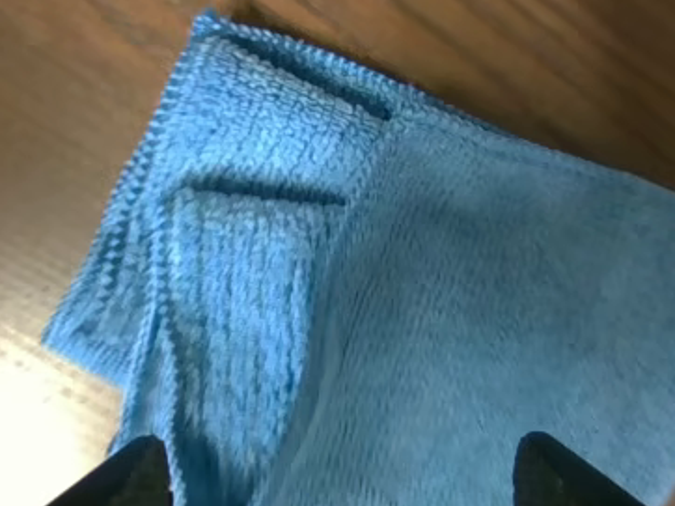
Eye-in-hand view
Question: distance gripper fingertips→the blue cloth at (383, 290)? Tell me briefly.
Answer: Right now, the blue cloth at (383, 290) is 2.5 inches from the gripper tips.

